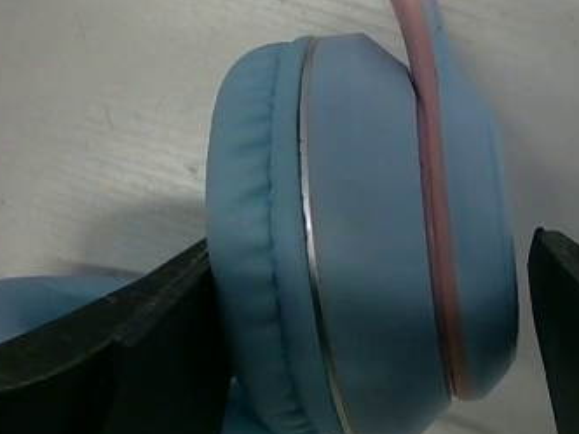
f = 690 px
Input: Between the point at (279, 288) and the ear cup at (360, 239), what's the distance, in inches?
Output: 0.6 in.
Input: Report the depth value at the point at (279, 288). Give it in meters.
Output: 0.117 m.
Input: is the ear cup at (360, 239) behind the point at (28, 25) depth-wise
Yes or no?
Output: No.
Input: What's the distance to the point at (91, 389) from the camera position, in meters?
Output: 0.082 m.
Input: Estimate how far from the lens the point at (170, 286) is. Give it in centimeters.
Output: 11.4 cm.
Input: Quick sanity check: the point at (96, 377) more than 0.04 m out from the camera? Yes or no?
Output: Yes.
